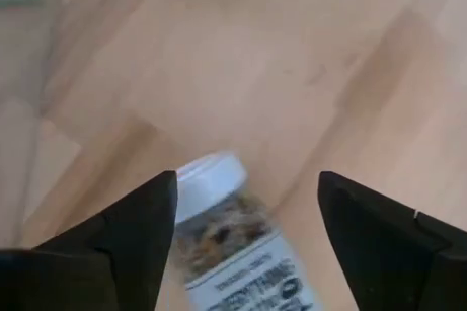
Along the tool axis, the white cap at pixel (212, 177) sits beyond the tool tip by 1.7 cm.
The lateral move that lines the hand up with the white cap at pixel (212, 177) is 1.3 cm left.
